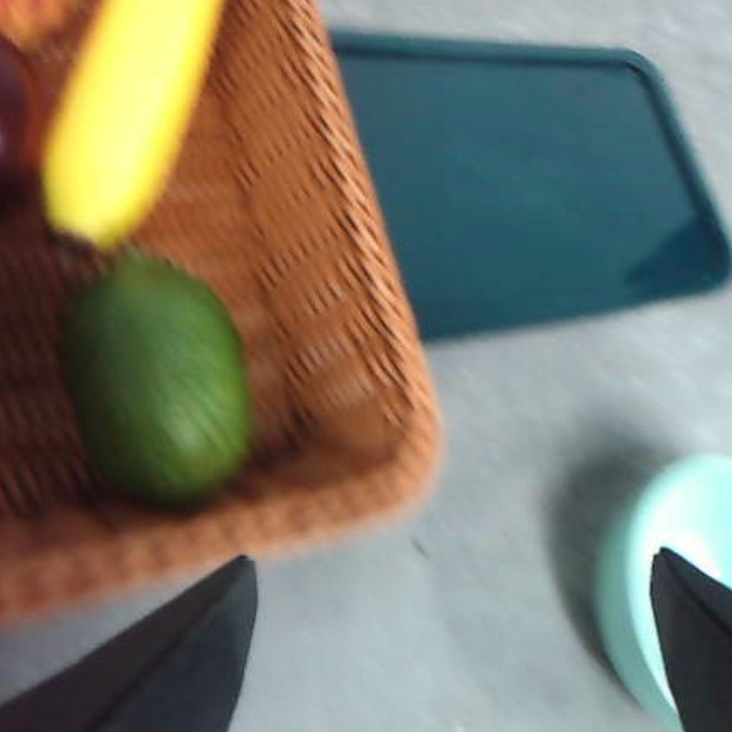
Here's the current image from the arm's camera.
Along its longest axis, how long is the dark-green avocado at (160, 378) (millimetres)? 87 mm
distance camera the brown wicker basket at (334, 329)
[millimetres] 292 mm
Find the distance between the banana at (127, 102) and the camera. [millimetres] 272 mm
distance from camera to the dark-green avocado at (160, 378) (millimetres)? 235 mm
